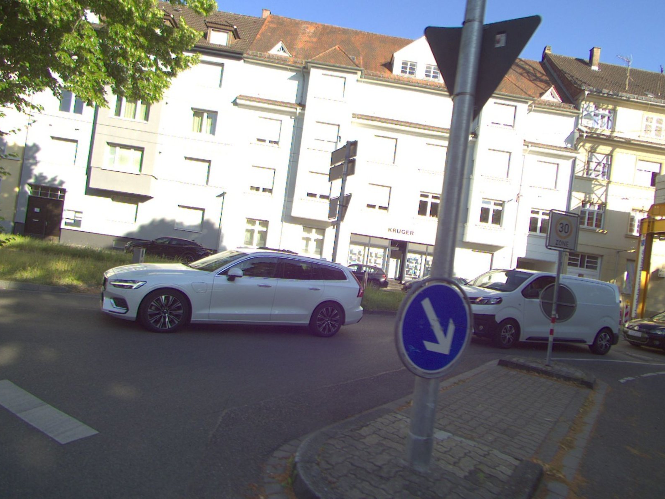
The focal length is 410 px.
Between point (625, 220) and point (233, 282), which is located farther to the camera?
point (625, 220)

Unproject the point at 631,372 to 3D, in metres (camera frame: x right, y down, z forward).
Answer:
(6.20, 2.45, 8.17)

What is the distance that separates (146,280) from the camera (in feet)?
20.2

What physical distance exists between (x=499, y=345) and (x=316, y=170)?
64.6ft

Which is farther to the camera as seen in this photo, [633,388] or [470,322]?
[633,388]

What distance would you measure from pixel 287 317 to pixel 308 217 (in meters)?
19.6

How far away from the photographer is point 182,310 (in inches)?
249

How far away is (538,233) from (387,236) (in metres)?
10.6

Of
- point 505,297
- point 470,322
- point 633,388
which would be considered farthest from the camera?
point 505,297

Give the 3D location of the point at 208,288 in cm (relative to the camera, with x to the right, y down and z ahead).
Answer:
(-198, 61, 662)

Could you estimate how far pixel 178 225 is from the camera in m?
27.5

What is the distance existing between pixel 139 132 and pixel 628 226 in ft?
109

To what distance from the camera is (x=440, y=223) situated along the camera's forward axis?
90.8 feet

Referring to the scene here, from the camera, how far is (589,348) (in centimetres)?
1098

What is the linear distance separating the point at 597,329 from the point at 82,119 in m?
30.3

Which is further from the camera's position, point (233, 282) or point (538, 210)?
point (538, 210)

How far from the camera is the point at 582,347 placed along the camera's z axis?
437 inches

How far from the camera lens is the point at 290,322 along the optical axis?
24.1ft

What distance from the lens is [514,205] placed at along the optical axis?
26.9 meters

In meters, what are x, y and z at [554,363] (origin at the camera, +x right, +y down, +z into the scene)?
(4.03, 1.99, 7.21)

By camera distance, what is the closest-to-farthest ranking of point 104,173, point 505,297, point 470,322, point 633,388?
point 470,322 < point 633,388 < point 505,297 < point 104,173

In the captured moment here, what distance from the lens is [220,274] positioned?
6.81m

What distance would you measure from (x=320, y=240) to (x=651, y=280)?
23.4m
